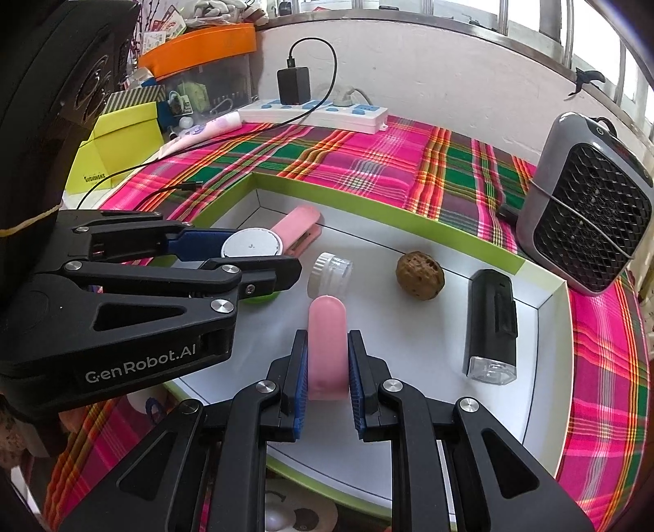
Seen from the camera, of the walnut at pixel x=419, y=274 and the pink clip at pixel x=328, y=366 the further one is the walnut.
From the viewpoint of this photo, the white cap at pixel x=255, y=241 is 134 mm away.
